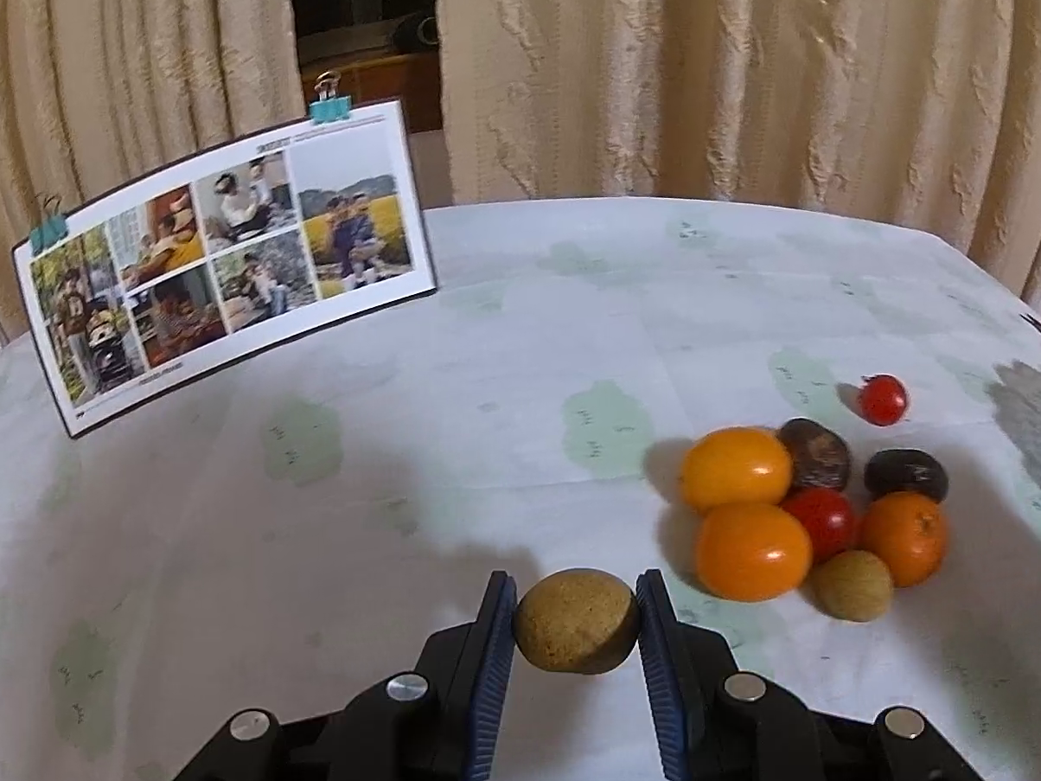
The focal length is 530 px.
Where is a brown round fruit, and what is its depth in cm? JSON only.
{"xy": [576, 618], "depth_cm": 10.5}
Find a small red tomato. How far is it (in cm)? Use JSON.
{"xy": [883, 398], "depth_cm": 24.9}
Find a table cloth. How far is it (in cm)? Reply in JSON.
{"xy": [407, 443], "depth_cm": 24.2}
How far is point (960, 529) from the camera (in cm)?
20.4
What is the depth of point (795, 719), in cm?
6.6
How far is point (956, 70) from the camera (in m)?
0.513
